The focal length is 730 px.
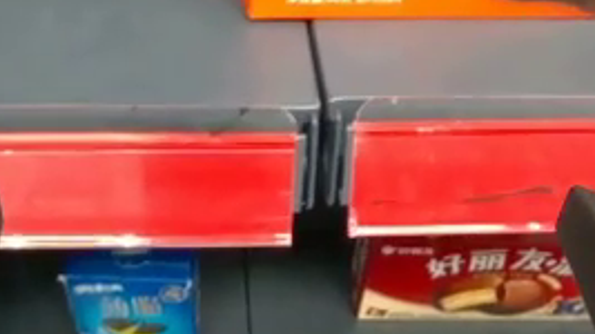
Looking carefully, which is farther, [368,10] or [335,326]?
[335,326]

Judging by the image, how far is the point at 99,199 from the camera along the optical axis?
24.1 centimetres

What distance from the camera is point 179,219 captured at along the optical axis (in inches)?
9.73

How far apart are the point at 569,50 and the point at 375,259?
0.36 m

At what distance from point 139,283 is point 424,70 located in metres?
0.34

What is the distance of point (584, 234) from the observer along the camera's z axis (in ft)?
0.40

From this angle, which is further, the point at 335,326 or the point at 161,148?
the point at 335,326

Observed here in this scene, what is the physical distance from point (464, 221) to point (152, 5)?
5.57 inches

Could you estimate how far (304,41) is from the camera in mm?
271

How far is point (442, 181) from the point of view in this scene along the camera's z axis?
0.829 ft

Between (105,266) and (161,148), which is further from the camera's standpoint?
(105,266)

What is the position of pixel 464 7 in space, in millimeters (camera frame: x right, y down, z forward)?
(61, -59, 282)

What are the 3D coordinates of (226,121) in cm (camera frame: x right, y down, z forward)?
(-2.4, -1.5, 24.2)

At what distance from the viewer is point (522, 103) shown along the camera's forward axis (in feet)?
0.84

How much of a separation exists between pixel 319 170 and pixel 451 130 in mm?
47

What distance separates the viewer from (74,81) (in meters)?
0.25

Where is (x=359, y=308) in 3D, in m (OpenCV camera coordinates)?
(0.055, 0.128, 0.652)

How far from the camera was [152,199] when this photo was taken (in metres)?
0.24

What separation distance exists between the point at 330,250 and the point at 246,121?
1.543 ft

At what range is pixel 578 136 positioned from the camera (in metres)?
0.25

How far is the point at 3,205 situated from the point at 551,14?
0.21 metres
